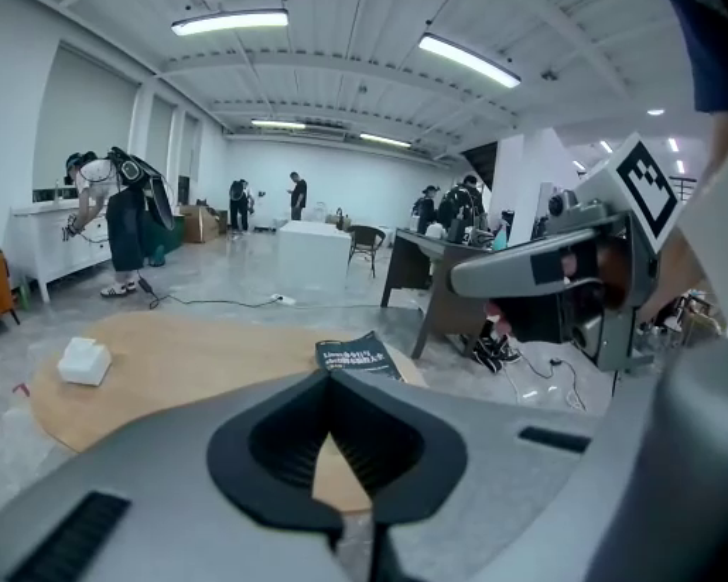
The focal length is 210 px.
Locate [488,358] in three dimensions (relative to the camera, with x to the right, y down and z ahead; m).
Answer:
(0.874, 0.476, 1.414)

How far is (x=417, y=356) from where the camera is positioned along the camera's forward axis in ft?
4.572

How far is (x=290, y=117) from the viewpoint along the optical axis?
3.479 m

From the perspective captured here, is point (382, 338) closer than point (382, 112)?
Yes

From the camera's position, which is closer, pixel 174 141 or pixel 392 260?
pixel 392 260

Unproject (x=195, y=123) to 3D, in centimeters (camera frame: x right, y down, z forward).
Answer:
(-341.6, -349.1, 279.4)

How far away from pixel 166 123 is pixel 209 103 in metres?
1.105

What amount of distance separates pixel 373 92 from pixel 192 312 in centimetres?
399.1

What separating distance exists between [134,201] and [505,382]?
2.851 metres

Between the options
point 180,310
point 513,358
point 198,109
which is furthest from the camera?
point 198,109

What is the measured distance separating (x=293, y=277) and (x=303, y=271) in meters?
0.120

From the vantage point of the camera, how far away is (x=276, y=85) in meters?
2.385

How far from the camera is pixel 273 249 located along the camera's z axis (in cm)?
343.1

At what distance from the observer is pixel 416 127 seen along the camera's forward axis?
3.771m

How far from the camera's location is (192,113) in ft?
8.053

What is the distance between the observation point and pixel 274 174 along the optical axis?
4255 mm

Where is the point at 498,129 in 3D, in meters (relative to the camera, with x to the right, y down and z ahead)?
(2.541, -2.798, 2.975)

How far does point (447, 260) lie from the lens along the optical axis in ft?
3.793

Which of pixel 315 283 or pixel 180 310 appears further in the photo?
pixel 315 283

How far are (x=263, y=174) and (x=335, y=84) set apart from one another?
2691 mm

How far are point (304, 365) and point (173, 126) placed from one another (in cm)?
465.0

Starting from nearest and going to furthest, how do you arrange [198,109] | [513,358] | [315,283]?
[513,358], [315,283], [198,109]

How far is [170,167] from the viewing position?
8.076 ft
